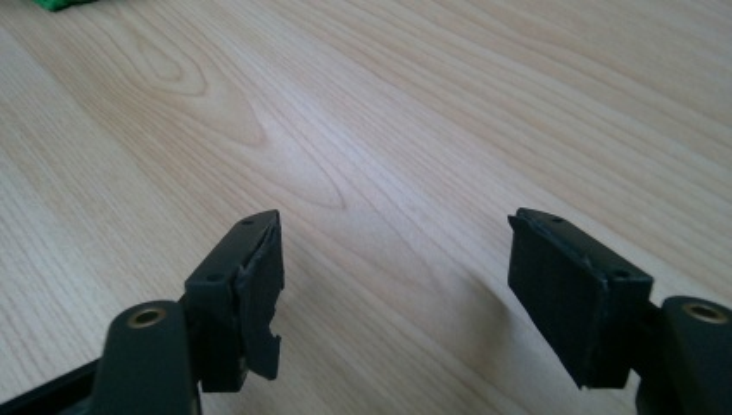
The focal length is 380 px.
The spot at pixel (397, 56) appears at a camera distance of 16.5 centimeters.
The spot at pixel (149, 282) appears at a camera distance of 11.7 centimeters.
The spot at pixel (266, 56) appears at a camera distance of 16.2 centimeters.
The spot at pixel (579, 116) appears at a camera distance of 15.2 centimeters.
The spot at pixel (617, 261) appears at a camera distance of 6.8 centimeters.
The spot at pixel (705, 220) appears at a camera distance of 13.2 centimeters.
